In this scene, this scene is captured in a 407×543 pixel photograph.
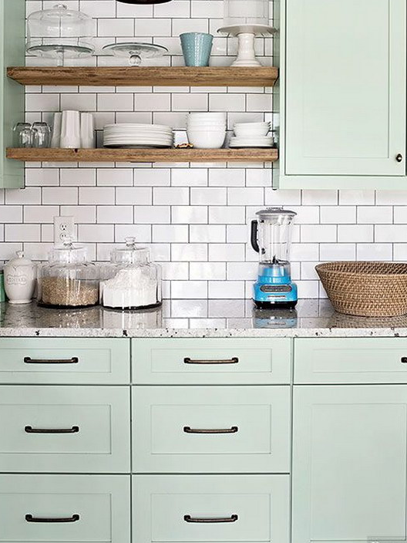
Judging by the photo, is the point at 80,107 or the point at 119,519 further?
the point at 80,107

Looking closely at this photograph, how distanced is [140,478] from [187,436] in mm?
236

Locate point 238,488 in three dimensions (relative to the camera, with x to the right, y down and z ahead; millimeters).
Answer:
(132, 818, 3137)

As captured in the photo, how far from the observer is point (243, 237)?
380 cm

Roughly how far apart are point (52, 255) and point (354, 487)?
1.65 m

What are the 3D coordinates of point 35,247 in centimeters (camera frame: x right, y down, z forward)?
(-77, -11, 381)

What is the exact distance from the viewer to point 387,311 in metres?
3.32

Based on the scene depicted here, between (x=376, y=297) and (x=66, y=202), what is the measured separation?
1465 mm

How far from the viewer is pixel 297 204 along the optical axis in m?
3.80

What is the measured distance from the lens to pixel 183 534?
3149 mm

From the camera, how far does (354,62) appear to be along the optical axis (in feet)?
11.1

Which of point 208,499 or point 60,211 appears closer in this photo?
point 208,499

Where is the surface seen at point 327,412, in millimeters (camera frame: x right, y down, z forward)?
(464, 527, 3116)

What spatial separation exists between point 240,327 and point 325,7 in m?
1.35

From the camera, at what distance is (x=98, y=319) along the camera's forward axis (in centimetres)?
327

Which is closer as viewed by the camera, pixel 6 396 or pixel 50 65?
pixel 6 396

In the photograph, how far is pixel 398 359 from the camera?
3111 mm

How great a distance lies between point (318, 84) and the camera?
3.37 metres

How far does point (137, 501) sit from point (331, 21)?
2.04 m

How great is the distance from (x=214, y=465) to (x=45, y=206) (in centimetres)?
144

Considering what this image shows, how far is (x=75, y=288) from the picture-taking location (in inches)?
139
